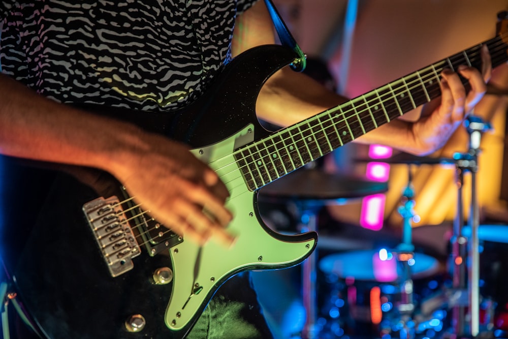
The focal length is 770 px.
Could you work out the distance between the cymbal at [321, 186] and the fret at [275, 157], in m? Reply in plain English. Between the cymbal at [321, 186] and the fret at [275, 157], the distance is 1.01 m.
Could you work out the distance between point [459, 288] and point [440, 210], in m? Reply in plain English. Between point [459, 288] and point [440, 210], the distance is 0.87 m.
Could you work out the distance between point [92, 65] and point [431, 202], in m? Reply in plain English. Between point [92, 65] and point [431, 202], the distance is 2.06 m.
Are the camera and the cymbal at [321, 186] separated by more than 4 m? no
Tell me the distance from the viewpoint to point [459, 288]. I need it in m. Reply in plain English. The distance between the lens and point [459, 288] is 2.01 m.
Need depth of the fret at [275, 157] from the camera. I need it in m. Reply in plain English. In this image, the depth of the fret at [275, 157] is roughly 1.06 m.
What distance separates point [92, 65] from the camera, in m? Reply in plain English. Point [92, 65] has a depth from the camera of 1.01 m.
